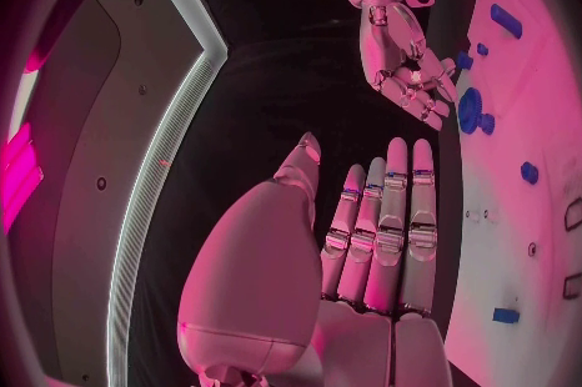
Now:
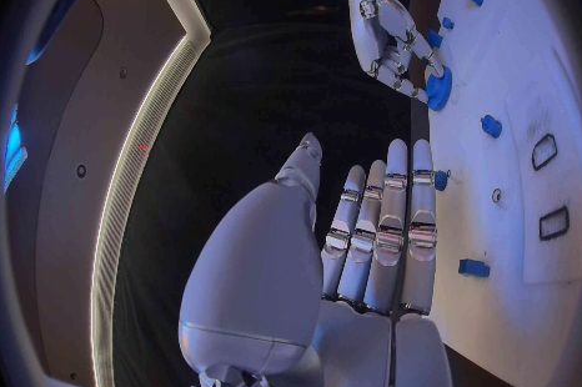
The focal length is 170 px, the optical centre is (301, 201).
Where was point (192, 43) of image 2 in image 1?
[210, 60]
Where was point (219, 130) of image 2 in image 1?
[238, 148]
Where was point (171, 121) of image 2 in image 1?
[190, 138]
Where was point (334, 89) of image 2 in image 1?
[353, 106]
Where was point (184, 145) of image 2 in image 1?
[202, 162]
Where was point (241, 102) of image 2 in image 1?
[260, 120]
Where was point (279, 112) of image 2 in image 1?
[298, 131]
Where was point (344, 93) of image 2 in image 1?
[364, 109]
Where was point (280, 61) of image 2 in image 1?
[298, 78]
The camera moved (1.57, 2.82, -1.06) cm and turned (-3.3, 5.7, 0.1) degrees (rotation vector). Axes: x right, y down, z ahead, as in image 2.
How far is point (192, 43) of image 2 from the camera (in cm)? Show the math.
Match in image 1: (210, 60)
Lens distortion: too large to triangulate
Estimated depth ≈ 88.4 cm
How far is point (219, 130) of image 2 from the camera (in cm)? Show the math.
Match in image 1: (238, 148)
Lens distortion: too large to triangulate
Estimated depth ≈ 75.4 cm
